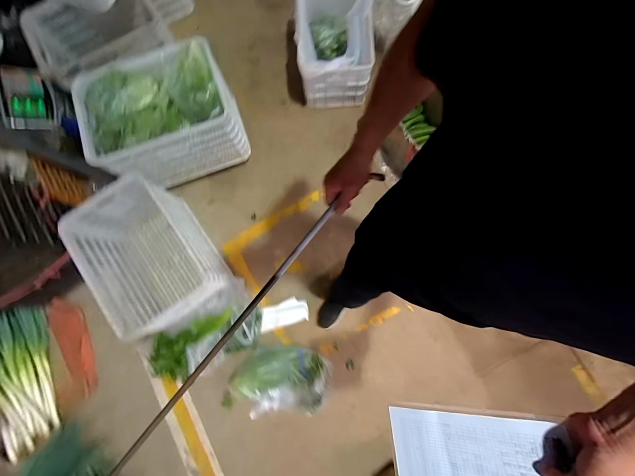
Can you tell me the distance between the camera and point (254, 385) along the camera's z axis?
1137mm

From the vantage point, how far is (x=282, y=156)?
1451 mm

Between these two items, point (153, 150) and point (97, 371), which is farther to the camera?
point (97, 371)

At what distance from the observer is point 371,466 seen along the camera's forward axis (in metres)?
1.25

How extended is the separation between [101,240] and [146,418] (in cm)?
90.9

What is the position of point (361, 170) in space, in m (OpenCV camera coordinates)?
(0.079, -0.121, 0.481)

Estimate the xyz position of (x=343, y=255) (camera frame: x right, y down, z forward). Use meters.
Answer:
(0.132, 0.089, 1.348)

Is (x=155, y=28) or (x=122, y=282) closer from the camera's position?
(x=122, y=282)

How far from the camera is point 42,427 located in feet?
3.95

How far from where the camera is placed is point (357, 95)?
54.14 inches

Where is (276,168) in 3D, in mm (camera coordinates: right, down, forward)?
(-226, -384, 1477)

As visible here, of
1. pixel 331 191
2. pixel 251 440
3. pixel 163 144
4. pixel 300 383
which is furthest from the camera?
pixel 251 440

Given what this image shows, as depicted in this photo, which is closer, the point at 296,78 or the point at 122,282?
the point at 122,282

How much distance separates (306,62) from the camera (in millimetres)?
1203

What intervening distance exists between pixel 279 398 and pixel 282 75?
5.734 ft

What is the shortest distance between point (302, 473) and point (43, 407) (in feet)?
4.07

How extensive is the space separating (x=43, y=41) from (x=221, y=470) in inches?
85.94

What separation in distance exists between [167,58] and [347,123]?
859 millimetres

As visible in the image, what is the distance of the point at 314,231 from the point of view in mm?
514

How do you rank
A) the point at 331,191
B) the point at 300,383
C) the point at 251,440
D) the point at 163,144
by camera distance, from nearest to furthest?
the point at 331,191
the point at 163,144
the point at 300,383
the point at 251,440

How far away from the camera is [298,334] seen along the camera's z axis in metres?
1.27

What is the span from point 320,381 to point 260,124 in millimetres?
1416

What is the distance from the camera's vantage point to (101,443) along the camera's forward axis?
1.22m
